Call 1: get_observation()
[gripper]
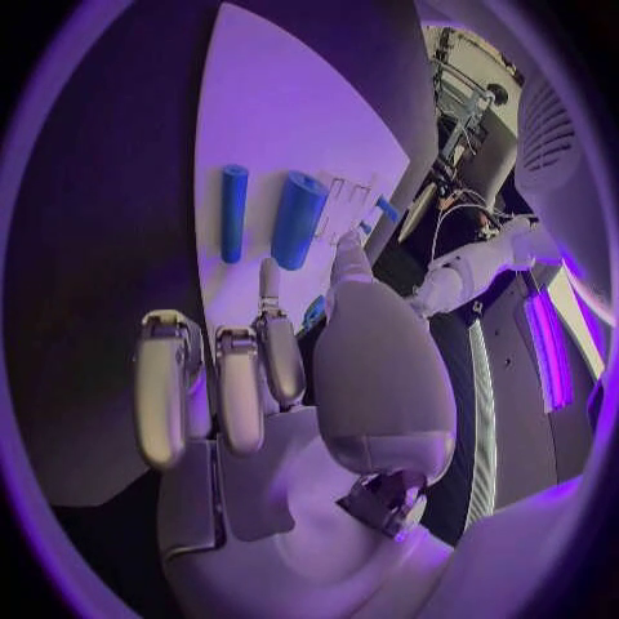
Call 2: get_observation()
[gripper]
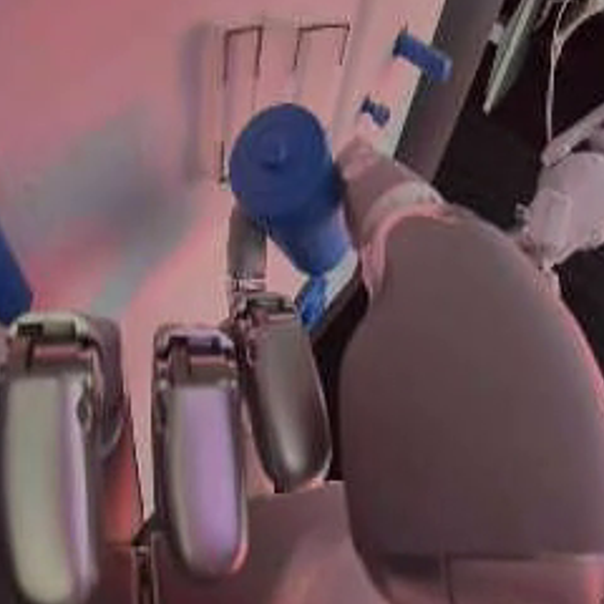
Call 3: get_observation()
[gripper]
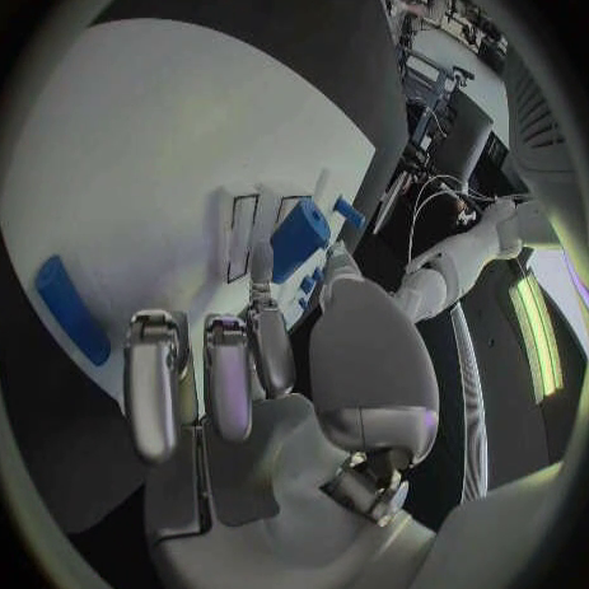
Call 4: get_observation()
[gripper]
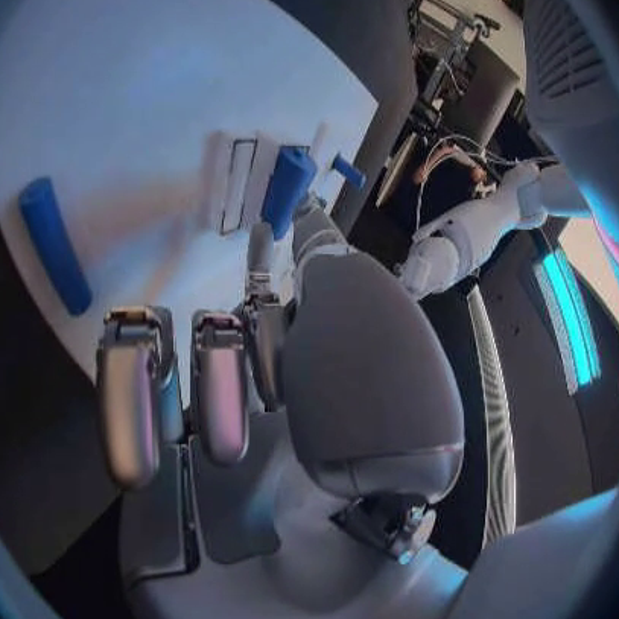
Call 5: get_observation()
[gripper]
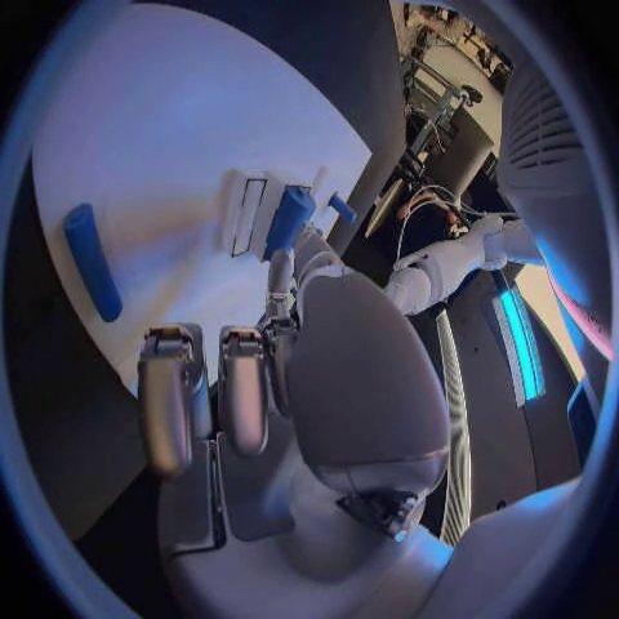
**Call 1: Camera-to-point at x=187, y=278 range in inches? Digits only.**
4.2

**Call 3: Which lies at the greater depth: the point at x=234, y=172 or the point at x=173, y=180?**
point at x=234, y=172

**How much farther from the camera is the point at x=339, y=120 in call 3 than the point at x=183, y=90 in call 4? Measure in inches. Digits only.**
2.6

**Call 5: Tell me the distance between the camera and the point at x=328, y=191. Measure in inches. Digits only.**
8.4

